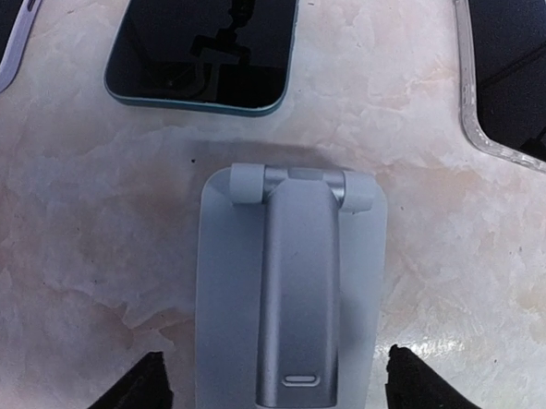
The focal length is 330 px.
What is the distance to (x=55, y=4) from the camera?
0.119m

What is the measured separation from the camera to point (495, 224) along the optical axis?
0.126 meters

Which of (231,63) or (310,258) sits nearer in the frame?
(310,258)

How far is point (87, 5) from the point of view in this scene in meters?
0.120

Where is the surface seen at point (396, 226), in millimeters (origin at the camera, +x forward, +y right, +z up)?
(123, 49, -9)

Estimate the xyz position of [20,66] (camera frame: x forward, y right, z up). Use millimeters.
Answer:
(116, -123, 68)

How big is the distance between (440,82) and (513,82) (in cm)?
4.1

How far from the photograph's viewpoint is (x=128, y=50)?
10.9 centimetres

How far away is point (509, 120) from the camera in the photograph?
11.9 centimetres

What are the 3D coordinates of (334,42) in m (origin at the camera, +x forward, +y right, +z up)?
(0.126, 0.026, 0.069)

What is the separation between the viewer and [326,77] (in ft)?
0.408

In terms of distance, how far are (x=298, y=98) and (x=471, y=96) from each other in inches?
3.04

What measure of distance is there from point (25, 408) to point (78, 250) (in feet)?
0.313

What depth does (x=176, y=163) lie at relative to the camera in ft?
0.389

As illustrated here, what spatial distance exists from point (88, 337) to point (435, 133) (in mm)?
170

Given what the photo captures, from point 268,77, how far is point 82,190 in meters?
0.085

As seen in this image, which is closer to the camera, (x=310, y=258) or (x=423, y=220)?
(x=310, y=258)

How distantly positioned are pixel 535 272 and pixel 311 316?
133mm

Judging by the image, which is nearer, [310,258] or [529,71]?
[310,258]

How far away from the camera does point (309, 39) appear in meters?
0.125

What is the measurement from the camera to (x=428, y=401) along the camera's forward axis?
0.064 m
